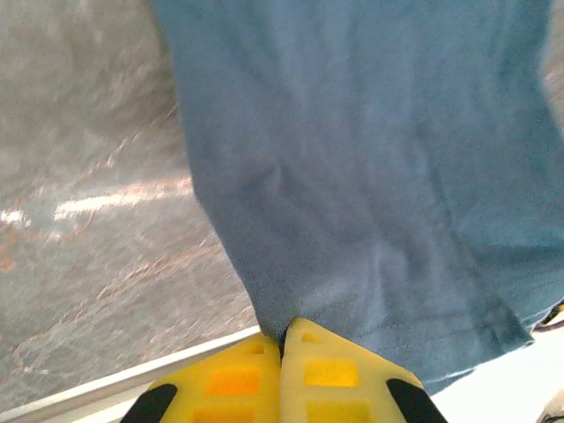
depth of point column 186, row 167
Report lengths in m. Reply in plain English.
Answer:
The z-distance from the camera to point column 186, row 167 is 0.158 m.
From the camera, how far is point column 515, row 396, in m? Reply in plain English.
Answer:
Point column 515, row 396 appears at a camera distance of 0.536 m.
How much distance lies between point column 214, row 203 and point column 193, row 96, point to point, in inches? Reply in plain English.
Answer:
The Euclidean distance from point column 214, row 203 to point column 193, row 96 measures 1.9 in.
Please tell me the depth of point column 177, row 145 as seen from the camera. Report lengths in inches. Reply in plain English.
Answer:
The estimated depth of point column 177, row 145 from the camera is 6.0 in.
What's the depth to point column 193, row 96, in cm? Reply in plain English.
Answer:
The range from the camera to point column 193, row 96 is 14.4 cm.
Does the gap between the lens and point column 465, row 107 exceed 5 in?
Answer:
Yes.
